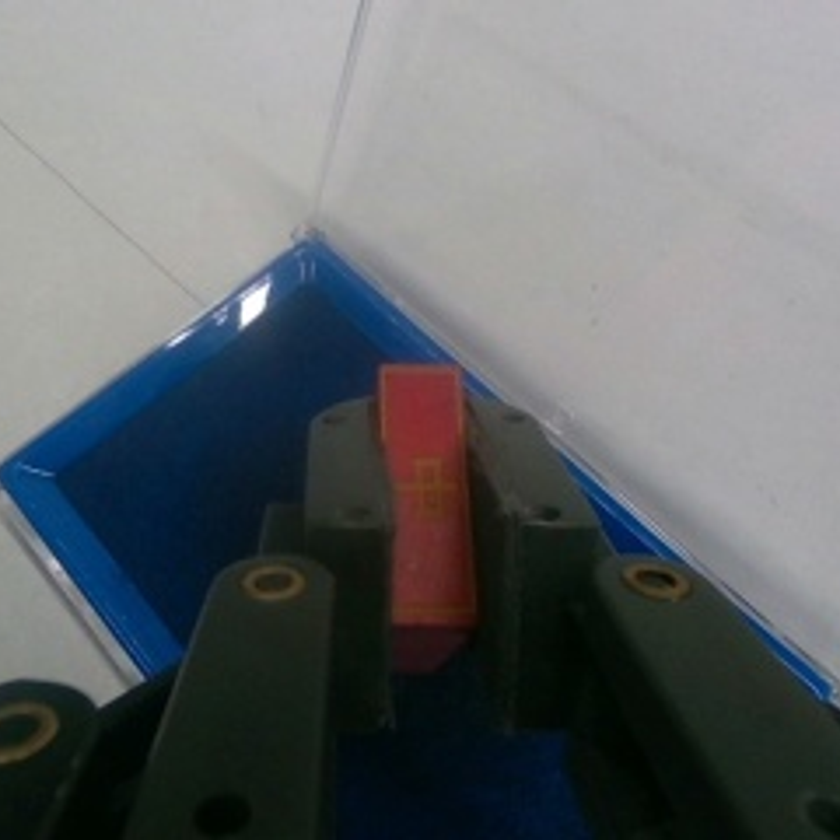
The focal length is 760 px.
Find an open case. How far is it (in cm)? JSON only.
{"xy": [134, 481], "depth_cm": 14.5}
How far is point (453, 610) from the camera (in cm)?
8.6
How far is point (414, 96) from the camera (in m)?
0.21
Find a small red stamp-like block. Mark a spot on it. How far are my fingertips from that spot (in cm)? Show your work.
Where the fingertips would meet: at (408, 463), depth ≈ 11.2 cm
Small red stamp-like block: at (425, 502), depth ≈ 9.3 cm
Ahead = object depth - fingertip depth = 9.3 - 11.2 = -1.9 cm
Right of the fingertips ≈ 0.1 cm
Down from the fingertips ≈ 0.4 cm
Total distance = √(ahead² + right² + down²) = √((-1.9)² + 0.1² + 0.4²) = 1.9 cm
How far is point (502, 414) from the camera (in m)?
0.10
